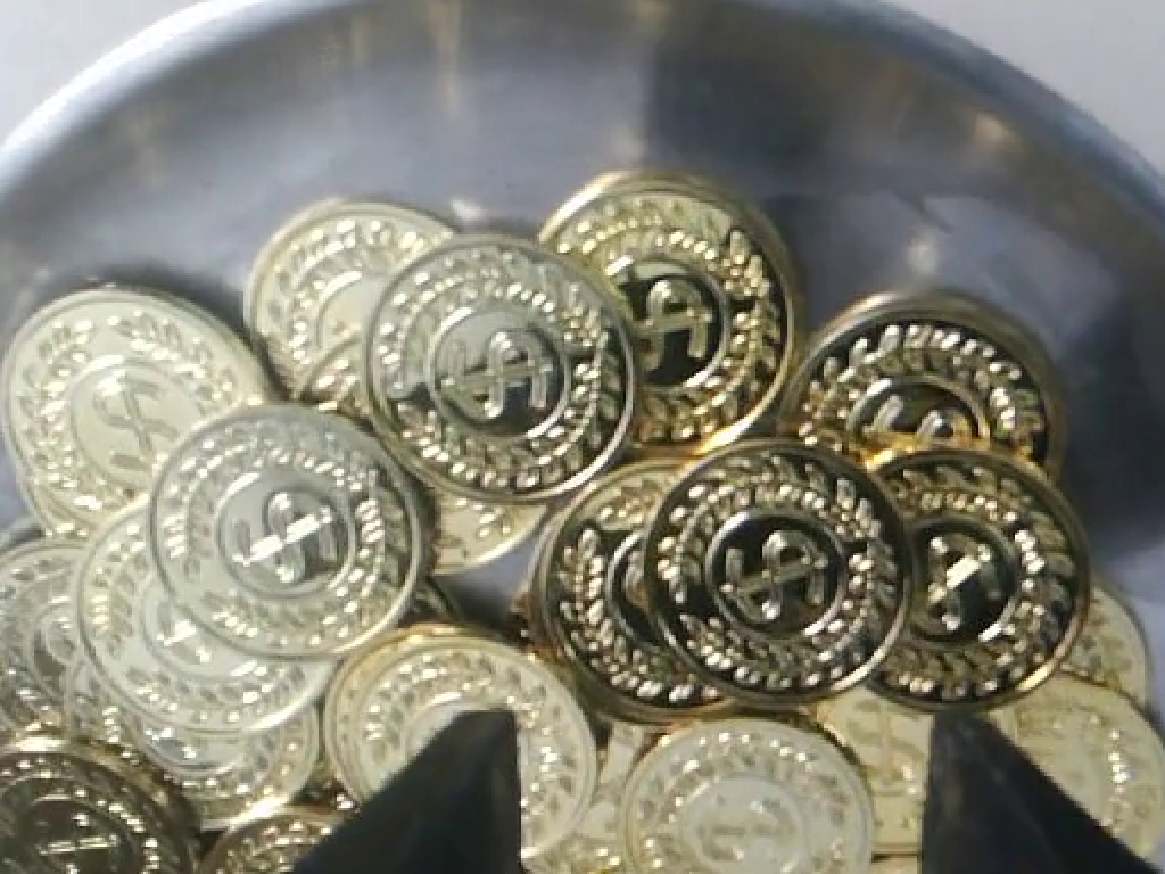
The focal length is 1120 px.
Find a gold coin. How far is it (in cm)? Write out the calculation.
Position in the image: (1002, 602)
Endpoints: (920, 579), (1088, 586)
Apparent size = √((1088 - 920)² + (586 - 579)²) = 168 px
True size ≈ 2.0 cm
Depth = focal length · true size / apparent size = 1120 · 2.0 / 168 = 13.3 cm
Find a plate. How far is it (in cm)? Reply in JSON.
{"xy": [911, 165], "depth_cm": 12.5}
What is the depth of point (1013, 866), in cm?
9.0
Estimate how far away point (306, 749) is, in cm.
15.4
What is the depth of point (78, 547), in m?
0.147
